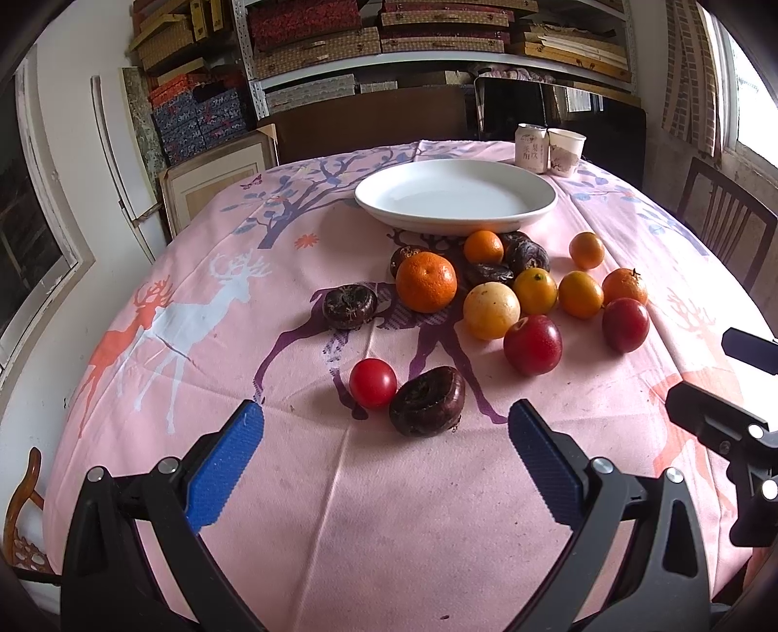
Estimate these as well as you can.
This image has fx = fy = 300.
Input: Would an on-camera flash light the small red tomato @ 374,380 more strongly than the paper cup @ 565,146?
Output: Yes.
Input: If a loop walks image rows from top to bottom, which of the small red tomato @ 374,380 or the paper cup @ 565,146 does it hit first?
Output: The paper cup.
Input: After turning the image a quarter turn clockwise, would the paper cup @ 565,146 sit below or above the small red tomato @ 374,380?
Output: Below.
Input: If I exchange the positions of the small red tomato @ 374,380 and the paper cup @ 565,146, which way does the small red tomato @ 374,380 travel in this photo, left or right?
Output: Right.
Input: If depth is the z coordinate along the optical axis, pointing away from the lens, is the depth of the small red tomato @ 374,380 lower than that of the paper cup @ 565,146?
Output: Yes.
